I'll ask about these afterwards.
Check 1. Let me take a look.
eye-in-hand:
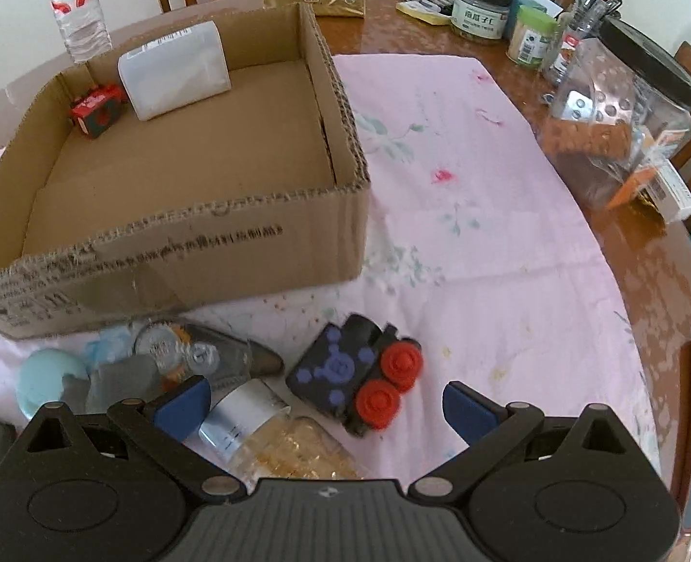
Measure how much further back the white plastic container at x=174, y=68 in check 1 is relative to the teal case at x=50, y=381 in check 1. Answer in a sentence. The white plastic container at x=174, y=68 in check 1 is farther from the camera than the teal case at x=50, y=381 in check 1 by 78 millimeters.
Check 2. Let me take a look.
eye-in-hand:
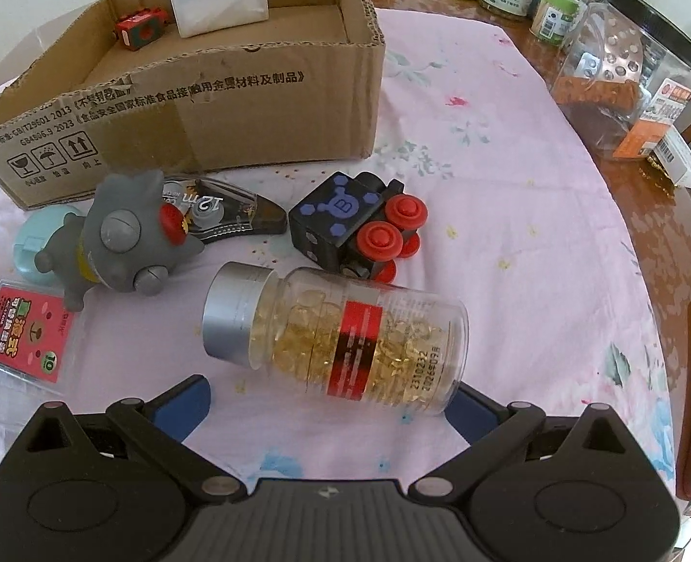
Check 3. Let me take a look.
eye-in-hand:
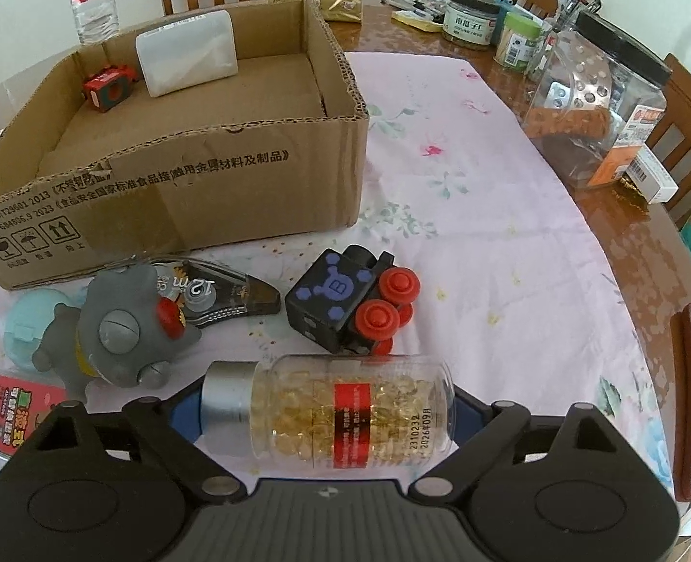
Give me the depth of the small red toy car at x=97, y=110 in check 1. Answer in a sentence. The small red toy car at x=97, y=110 in check 1 is at a depth of 228 millimeters.
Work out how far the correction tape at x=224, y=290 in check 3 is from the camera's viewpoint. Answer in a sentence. The camera depth at the correction tape at x=224, y=290 in check 3 is 173 millimeters.
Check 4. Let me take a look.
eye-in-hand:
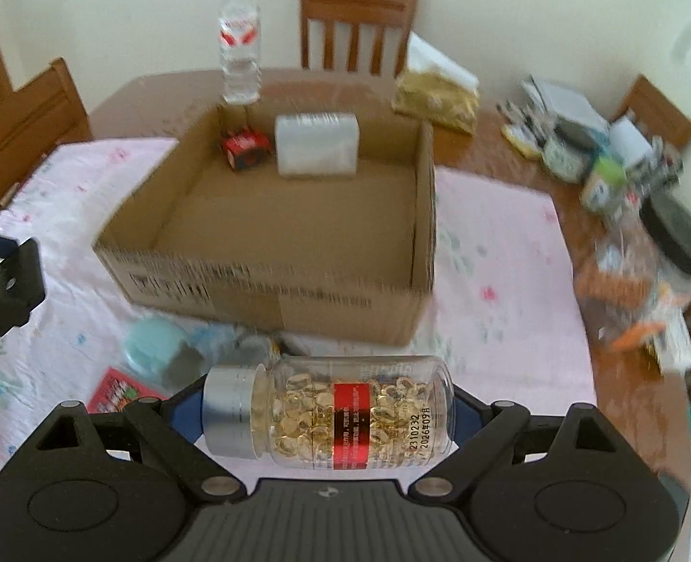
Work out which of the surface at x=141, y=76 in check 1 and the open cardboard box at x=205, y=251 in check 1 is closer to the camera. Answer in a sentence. Looking at the surface at x=141, y=76 in check 1 and the open cardboard box at x=205, y=251 in check 1, what sits nearer the lens is the open cardboard box at x=205, y=251 in check 1.
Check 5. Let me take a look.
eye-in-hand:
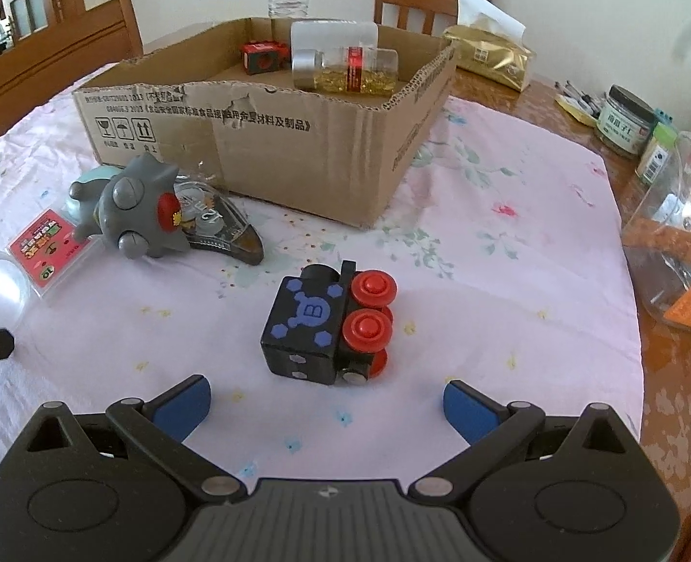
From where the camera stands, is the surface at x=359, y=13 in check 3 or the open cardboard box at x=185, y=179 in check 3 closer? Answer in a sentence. Of the surface at x=359, y=13 in check 3 and the open cardboard box at x=185, y=179 in check 3, nearest the camera position is the open cardboard box at x=185, y=179 in check 3.
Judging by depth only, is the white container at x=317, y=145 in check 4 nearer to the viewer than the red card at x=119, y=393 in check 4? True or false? False
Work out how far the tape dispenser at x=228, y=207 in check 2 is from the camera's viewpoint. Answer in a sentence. Measured from the camera, the tape dispenser at x=228, y=207 in check 2 is 174 millimeters away.
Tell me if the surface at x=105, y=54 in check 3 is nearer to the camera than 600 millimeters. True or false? True
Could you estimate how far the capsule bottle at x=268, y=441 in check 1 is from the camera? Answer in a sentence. The camera is separated from the capsule bottle at x=268, y=441 in check 1 by 126 millimeters.
